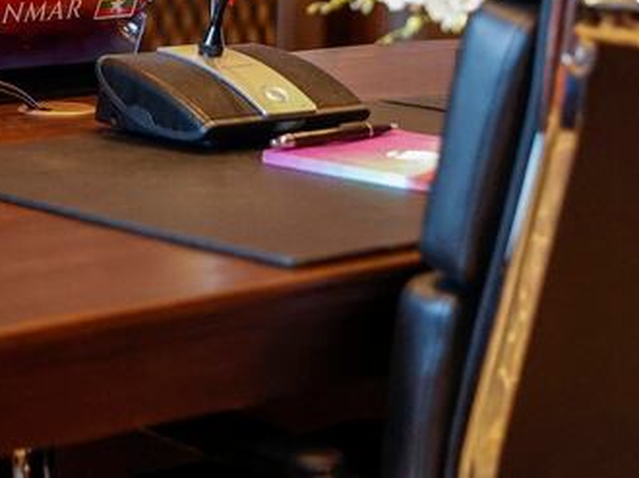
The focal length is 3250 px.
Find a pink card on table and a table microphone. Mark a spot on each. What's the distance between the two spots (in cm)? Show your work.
Pink card on table: pixel (368, 159), depth ~ 249.2 cm
Table microphone: pixel (239, 72), depth ~ 263.1 cm
Gap in the image plane ~ 11.6 cm
Depth gap = 263.1 - 249.2 = 13.9 cm
Straight-line distance = sqrt(gap in the image plane**2 + depth gap**2) = sqrt(11.6**2 + 13.9**2) = 18.1 cm
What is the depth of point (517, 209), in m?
2.093
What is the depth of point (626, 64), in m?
2.098
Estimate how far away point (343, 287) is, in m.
2.184
